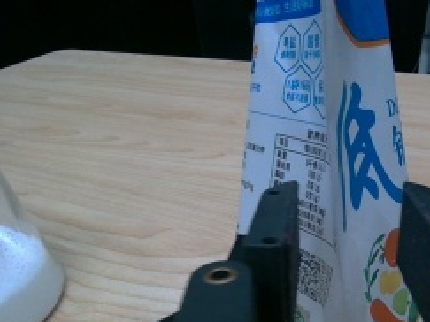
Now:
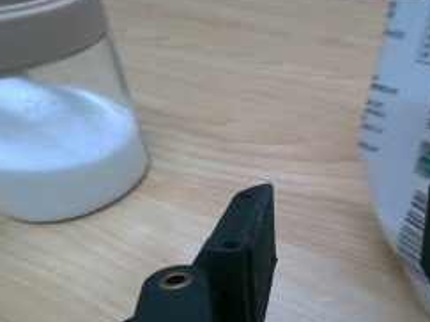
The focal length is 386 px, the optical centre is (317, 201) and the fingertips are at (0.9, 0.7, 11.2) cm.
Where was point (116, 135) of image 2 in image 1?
[21, 272]
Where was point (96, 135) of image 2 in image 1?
out of view
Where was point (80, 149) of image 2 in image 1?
out of view
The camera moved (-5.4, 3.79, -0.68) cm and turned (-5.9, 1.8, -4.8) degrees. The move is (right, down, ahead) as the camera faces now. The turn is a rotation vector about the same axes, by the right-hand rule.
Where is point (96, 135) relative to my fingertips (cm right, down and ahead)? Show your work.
In image 1: out of view, so can't triangulate
Depth by eye ≈ 17.1 cm
Right of the camera = (x - centre x) · depth / focal length = (96 - 317) · 17.1 / 386 = -9.8 cm
Down from the camera = (y - centre y) · depth / focal length = (135 - 201) · 17.1 / 386 = -2.9 cm
Offset = (right, down, depth) - fingertips = (-9.8, -2.9, 17.1) - (0.9, 0.7, 11.2) = (-10.7, -3.6, 5.9) cm
Between the fingers? no
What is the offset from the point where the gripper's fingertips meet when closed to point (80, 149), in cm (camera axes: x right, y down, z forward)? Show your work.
In image 1: out of view, so can't triangulate
Depth by eye ≈ 16.8 cm
Right of the camera = (x - centre x) · depth / focal length = (80 - 317) · 16.8 / 386 = -10.3 cm
Down from the camera = (y - centre y) · depth / focal length = (149 - 201) · 16.8 / 386 = -2.3 cm
Offset = (right, down, depth) - fingertips = (-10.3, -2.3, 16.8) - (0.9, 0.7, 11.2) = (-11.2, -3.0, 5.6) cm
Between the fingers? no
